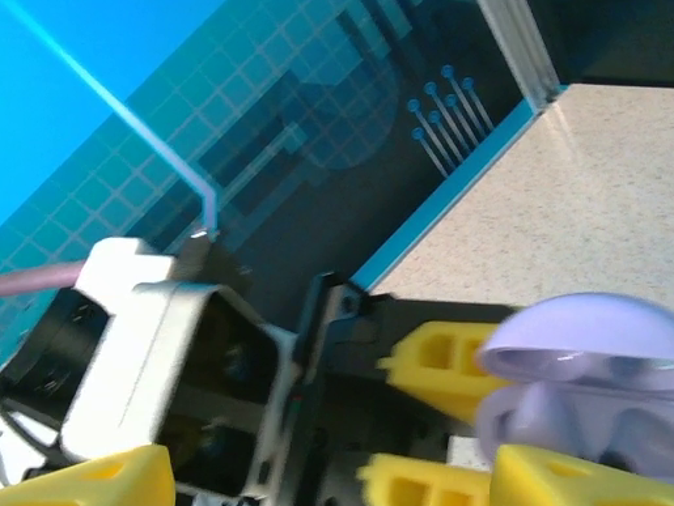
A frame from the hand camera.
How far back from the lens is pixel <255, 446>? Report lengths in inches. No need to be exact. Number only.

5

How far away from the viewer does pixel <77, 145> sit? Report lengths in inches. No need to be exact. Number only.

24

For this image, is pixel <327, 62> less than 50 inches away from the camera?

yep

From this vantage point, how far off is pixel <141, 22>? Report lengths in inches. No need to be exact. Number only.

24

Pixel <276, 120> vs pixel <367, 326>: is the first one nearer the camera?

nope

